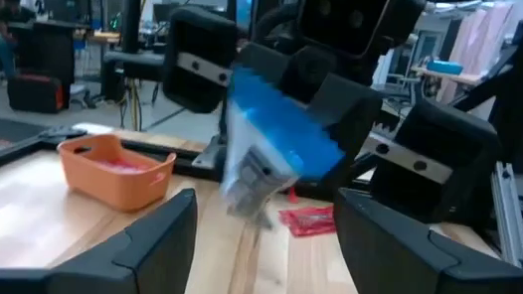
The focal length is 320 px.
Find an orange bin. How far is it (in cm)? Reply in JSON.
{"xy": [111, 173], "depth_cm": 39.6}
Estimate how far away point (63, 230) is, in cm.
36.7
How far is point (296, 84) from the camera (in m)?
0.177
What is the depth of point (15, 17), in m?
3.836
